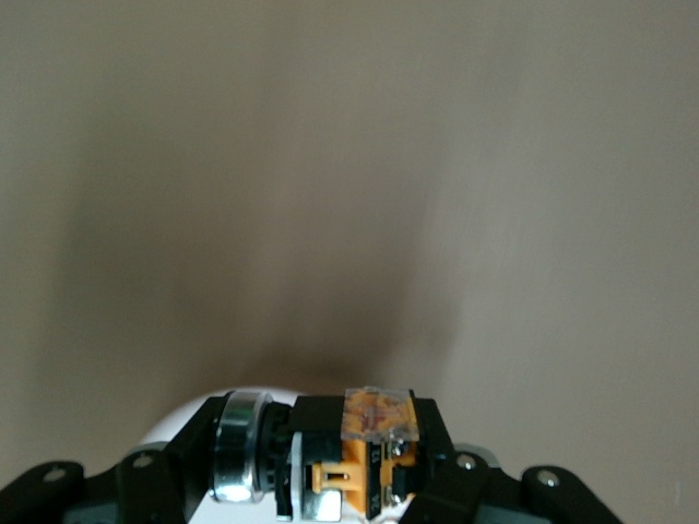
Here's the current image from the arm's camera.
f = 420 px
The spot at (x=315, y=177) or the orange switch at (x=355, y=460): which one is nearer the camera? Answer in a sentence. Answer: That would be the orange switch at (x=355, y=460).
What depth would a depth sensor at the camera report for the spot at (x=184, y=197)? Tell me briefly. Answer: Roughly 263 mm from the viewpoint.
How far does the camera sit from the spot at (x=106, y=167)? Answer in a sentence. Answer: The depth is 270 mm.
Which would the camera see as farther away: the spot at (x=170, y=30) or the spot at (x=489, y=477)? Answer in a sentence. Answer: That's the spot at (x=170, y=30).
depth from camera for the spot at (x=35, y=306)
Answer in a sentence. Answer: The spot at (x=35, y=306) sits about 274 mm away.
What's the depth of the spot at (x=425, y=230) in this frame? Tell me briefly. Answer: 246 mm.
